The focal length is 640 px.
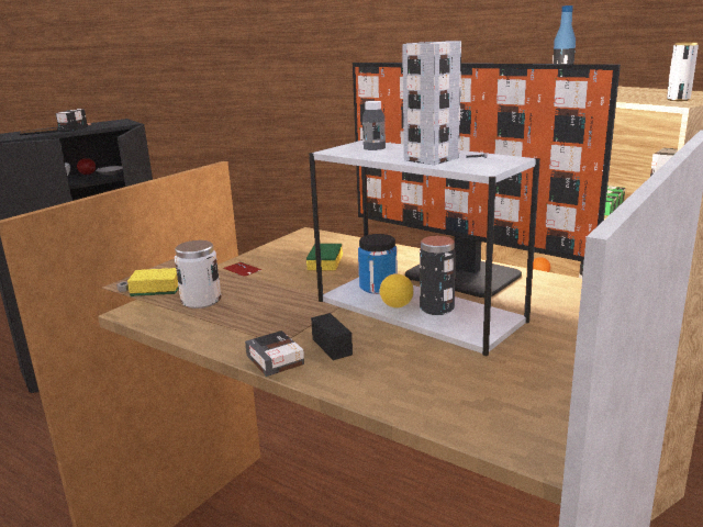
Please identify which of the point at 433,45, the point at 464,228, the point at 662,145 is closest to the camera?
the point at 433,45

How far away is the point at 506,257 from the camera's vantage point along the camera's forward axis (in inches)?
92.24

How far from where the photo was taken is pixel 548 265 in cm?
213.4

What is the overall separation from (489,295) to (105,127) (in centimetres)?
217.7

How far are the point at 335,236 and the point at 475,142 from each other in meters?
0.545

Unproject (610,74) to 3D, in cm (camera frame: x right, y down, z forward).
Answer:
(44.5, -32.6, 110.0)

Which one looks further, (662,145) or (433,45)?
(662,145)

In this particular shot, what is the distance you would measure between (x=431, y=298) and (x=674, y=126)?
1.062m

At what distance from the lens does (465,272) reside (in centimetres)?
142.2

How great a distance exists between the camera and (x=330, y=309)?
1.293 m

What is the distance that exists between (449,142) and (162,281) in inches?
27.40

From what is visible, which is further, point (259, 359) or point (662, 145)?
point (662, 145)

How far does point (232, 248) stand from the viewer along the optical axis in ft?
6.622

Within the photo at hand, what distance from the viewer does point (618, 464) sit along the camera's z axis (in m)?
0.967

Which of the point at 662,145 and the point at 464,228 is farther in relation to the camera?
the point at 662,145

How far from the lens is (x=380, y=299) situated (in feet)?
4.262

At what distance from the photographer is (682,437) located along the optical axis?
6.318 feet

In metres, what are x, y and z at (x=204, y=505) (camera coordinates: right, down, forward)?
(-0.484, 0.799, 2.103)

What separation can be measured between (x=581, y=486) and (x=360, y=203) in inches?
36.59

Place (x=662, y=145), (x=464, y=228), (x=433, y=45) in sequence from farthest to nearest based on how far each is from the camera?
(x=662, y=145), (x=464, y=228), (x=433, y=45)

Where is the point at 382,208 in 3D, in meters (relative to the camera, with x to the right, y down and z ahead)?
(0.075, -0.132, 1.517)

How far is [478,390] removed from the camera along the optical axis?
3.265ft

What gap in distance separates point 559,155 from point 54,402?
4.349ft
